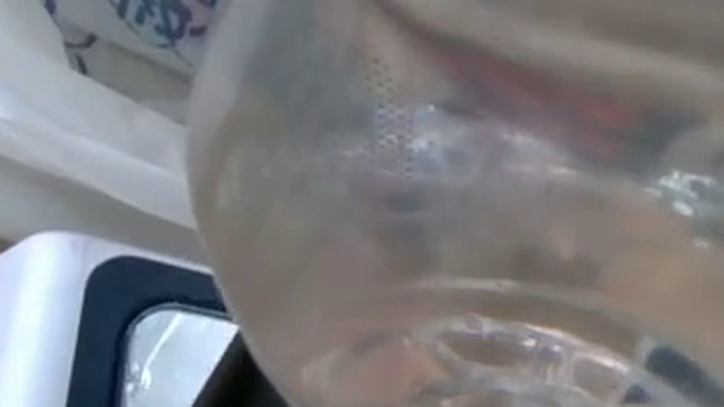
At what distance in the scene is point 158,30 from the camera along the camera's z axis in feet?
1.019

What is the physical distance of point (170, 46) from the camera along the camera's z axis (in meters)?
0.312

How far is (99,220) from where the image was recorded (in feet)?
0.668

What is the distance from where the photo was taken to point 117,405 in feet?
0.575

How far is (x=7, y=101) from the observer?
0.561 ft

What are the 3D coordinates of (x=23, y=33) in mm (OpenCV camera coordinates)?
(-70, -35, 172)

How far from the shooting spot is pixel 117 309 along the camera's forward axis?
0.609ft

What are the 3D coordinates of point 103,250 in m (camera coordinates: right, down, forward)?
(-0.061, 0.012, 0.191)

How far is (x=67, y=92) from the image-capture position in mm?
176

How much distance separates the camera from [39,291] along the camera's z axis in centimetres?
18.2

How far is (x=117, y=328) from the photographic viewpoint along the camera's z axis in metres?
0.184
